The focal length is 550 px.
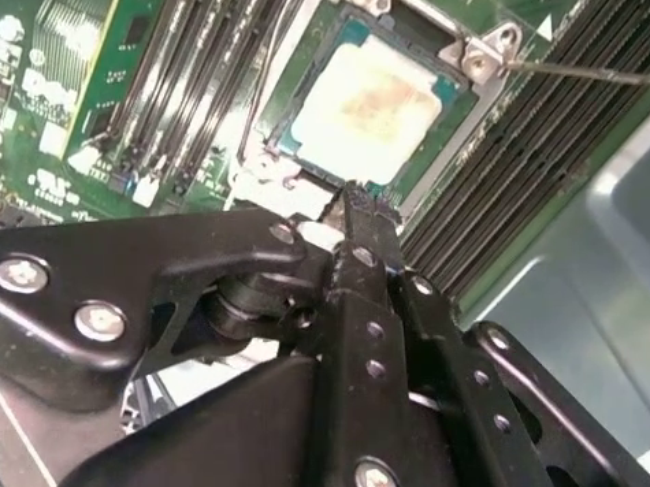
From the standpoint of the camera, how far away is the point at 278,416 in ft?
0.24

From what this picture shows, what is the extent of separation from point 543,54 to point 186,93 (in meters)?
0.13

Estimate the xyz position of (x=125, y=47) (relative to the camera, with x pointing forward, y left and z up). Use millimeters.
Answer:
(168, 62, 61)

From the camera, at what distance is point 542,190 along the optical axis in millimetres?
212

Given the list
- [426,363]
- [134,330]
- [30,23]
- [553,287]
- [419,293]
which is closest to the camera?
[134,330]

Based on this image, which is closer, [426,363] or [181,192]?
[426,363]

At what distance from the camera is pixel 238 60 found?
0.19 metres

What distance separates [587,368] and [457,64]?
0.11 m

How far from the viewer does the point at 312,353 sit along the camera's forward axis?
9.1 cm

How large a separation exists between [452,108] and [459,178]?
0.088 feet

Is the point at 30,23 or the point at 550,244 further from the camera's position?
the point at 550,244

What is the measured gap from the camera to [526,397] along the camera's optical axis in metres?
0.11

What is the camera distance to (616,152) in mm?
209

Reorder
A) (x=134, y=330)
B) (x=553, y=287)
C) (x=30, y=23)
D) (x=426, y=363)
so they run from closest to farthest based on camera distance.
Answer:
(x=134, y=330) → (x=426, y=363) → (x=30, y=23) → (x=553, y=287)

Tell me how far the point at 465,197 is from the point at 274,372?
15.6 cm

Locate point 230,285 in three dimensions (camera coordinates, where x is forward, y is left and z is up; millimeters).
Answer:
(106, 18, -8)

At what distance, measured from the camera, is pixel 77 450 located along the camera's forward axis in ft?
0.20

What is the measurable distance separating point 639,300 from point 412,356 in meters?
0.10

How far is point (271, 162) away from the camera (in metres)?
0.20

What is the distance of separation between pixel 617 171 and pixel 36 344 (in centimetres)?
20.8

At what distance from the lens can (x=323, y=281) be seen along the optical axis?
0.368ft

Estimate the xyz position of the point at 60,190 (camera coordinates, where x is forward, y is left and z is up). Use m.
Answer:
(0.217, 0.106, 0.021)
